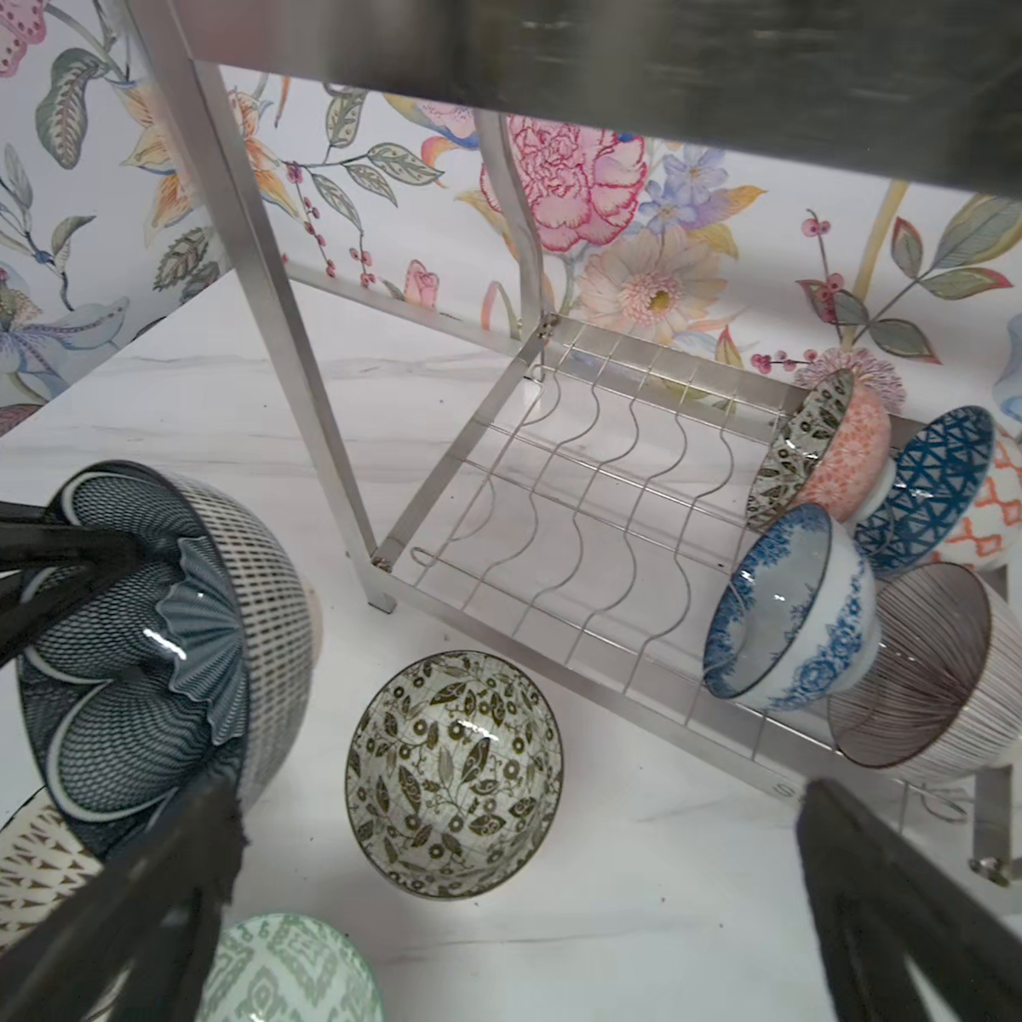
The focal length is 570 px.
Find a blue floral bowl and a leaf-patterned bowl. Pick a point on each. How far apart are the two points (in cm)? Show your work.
Blue floral bowl: pixel (827, 633), depth ≈ 27.3 cm
Leaf-patterned bowl: pixel (458, 747), depth ≈ 35.7 cm
Difference across the image ≈ 20.4 cm
Depth difference = 35.7 − 27.3 = 8.4 cm
Distance = √(difference across the image² + depth difference²) = √(20.4² + 8.4²) = 22.1 cm
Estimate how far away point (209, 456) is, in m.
0.529
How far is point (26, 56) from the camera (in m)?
0.522
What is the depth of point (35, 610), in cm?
18.8
